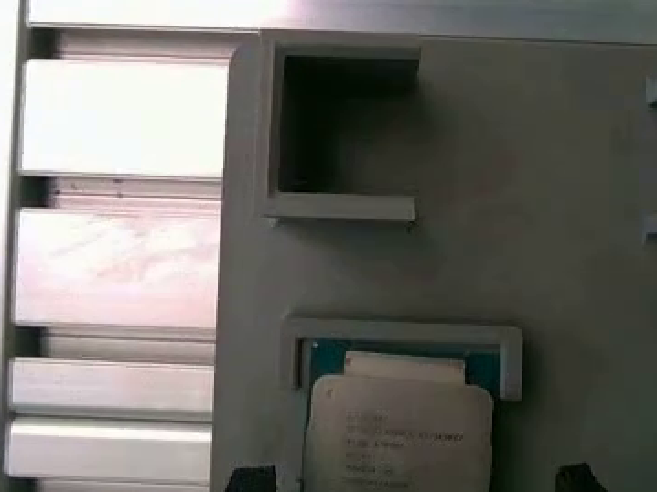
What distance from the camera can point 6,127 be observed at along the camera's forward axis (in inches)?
7.78

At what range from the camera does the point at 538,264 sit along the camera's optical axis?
183 millimetres

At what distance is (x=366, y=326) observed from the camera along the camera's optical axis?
0.575 feet

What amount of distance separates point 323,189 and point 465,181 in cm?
3.7

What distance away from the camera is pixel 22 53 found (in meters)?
0.198

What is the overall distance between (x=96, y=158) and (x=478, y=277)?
0.347ft

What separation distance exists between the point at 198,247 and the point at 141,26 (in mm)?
62

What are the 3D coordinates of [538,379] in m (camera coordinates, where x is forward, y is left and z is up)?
(0.184, -0.054, -0.034)

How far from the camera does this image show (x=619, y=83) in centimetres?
18.1

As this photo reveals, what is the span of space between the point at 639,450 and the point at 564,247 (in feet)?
0.181

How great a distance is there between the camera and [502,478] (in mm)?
185

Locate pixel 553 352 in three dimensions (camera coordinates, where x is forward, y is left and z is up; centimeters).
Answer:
(18.4, -5.7, -2.7)

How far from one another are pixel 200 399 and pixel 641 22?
0.155 m

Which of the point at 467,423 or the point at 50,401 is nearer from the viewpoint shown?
the point at 467,423

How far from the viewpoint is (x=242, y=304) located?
0.188m

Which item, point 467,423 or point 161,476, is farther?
point 161,476

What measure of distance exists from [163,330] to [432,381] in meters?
0.073

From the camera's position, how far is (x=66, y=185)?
20.0 cm

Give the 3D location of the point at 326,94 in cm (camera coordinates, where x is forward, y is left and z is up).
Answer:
(18.2, 0.0, 3.8)

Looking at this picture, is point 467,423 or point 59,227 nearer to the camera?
point 467,423

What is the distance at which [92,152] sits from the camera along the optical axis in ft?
0.646
